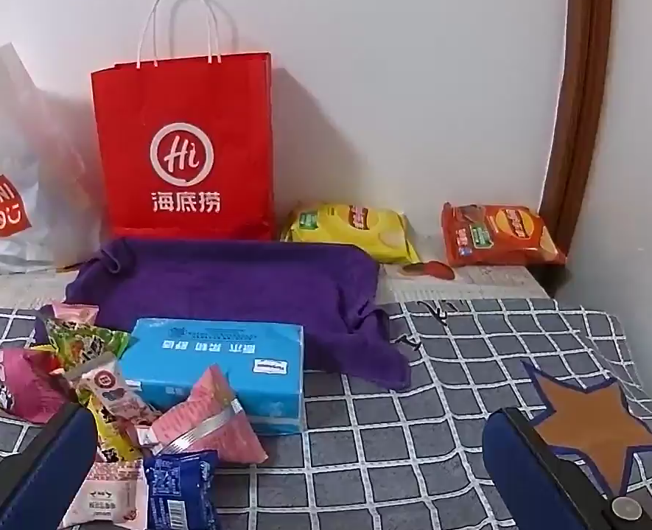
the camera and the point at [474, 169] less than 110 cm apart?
Yes.
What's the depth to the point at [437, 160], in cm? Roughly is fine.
I'd say 68 cm.
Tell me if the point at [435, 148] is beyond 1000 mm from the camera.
No.
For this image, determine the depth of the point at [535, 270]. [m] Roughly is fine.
It's roughly 0.69 m from the lens.
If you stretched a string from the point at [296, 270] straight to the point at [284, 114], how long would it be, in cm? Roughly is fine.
They're about 23 cm apart.
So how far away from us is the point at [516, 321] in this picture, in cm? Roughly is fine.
About 51 cm from the camera.
